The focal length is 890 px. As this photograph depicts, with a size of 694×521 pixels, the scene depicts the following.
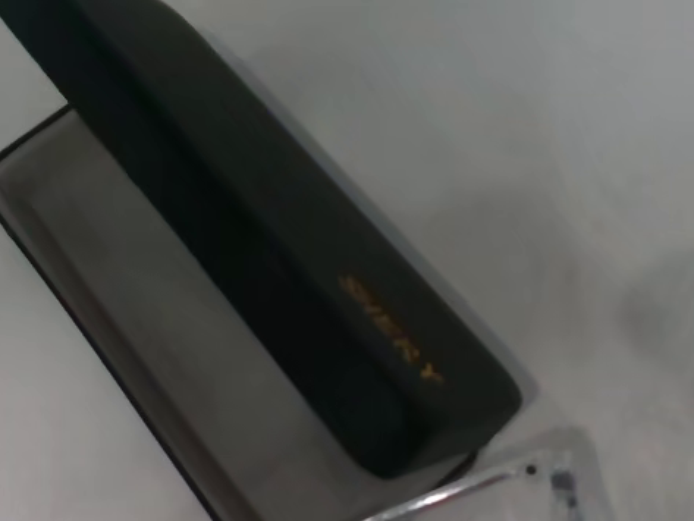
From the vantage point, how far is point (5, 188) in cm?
27.6

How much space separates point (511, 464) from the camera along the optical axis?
0.754 ft

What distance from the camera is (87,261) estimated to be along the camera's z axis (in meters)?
0.27

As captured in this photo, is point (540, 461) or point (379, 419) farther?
point (540, 461)

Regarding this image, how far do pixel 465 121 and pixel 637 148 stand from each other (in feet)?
0.16

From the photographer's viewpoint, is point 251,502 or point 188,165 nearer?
point 188,165

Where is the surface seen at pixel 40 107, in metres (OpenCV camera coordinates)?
(-0.099, -0.049, 0.295)

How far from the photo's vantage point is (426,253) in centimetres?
25.0

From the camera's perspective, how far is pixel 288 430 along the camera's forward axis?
0.24 m

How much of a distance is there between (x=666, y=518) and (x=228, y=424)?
117 mm

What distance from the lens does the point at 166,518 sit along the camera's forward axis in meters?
0.24

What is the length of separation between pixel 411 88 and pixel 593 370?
0.321 ft

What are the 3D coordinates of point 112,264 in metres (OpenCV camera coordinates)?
(-0.069, 0.001, 0.263)

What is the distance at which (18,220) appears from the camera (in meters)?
0.27

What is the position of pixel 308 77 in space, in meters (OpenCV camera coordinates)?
(-0.012, -0.056, 0.273)

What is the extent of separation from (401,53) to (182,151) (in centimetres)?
10.1

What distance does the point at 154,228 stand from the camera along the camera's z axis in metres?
0.26

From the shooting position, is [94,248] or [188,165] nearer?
[188,165]

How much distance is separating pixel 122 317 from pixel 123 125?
7.7cm

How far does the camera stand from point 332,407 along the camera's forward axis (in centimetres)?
17.4
